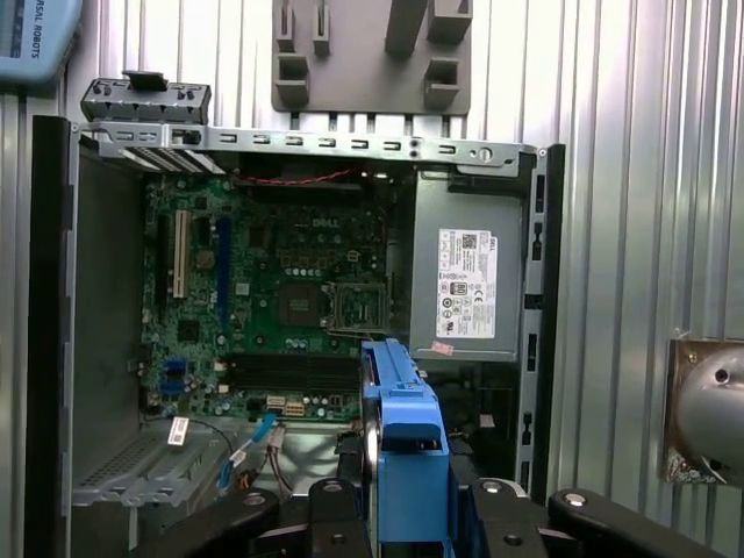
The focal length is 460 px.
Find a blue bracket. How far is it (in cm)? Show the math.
Position in the image: (414, 456)
Opposite edges: (381, 447), (446, 440)
Span in pixels = sqrt((446 - 381)**2 + (447 - 440)**2) = 65 px
Real span ~ 1.9 cm
Depth = focal length * real span / span in pixels = 460 * 1.9 / 65 = 13.4 cm
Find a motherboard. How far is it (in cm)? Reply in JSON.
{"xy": [267, 291], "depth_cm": 46.6}
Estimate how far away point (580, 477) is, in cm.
50.3
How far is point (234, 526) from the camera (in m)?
0.094
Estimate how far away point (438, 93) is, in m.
0.454
